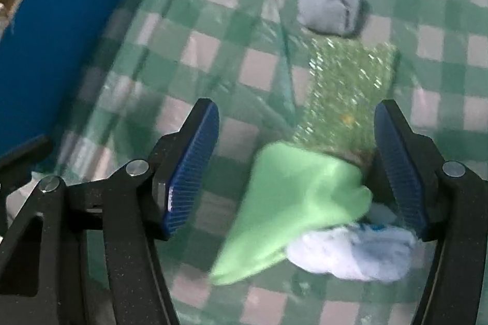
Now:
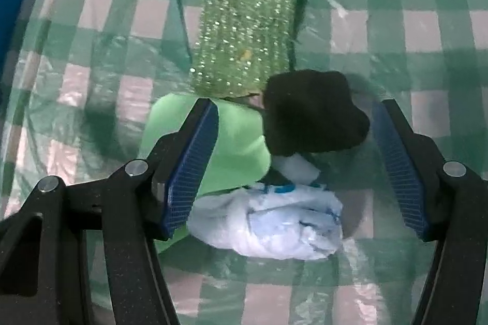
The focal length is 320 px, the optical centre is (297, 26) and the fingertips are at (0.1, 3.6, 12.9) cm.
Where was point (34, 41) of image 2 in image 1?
[130, 67]
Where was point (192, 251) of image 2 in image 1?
[281, 273]
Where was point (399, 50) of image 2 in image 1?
[459, 128]
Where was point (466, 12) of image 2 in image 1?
out of view
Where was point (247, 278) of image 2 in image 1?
[325, 296]
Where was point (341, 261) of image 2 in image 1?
[399, 284]
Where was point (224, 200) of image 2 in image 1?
[329, 234]
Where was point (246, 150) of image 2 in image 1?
[349, 196]
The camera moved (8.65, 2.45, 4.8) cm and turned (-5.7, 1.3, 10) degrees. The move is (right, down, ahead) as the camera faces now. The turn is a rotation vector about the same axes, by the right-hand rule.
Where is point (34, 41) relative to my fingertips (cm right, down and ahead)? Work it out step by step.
In image 1: (130, 67)
Lens distortion: too large to triangulate
Estimated depth ~ 22.1 cm
Right of the camera ~ -24.2 cm
Down from the camera ~ 1.4 cm
Offset = (right, down, depth) - fingertips = (-24.2, 1.4, 22.1) - (0.1, 3.6, 12.9) = (-24.3, -2.2, 9.2) cm
Would closing now pinch that exact spot? no
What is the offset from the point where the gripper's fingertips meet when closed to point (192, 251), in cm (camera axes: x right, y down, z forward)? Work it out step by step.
In image 1: (281, 273)
Lens distortion: too large to triangulate
Estimated depth ~ 17.0 cm
Right of the camera ~ -7.1 cm
Down from the camera ~ 15.3 cm
Offset = (right, down, depth) - fingertips = (-7.1, 15.3, 17.0) - (0.1, 3.6, 12.9) = (-7.2, 11.7, 4.1) cm
Would closing now pinch that exact spot? no
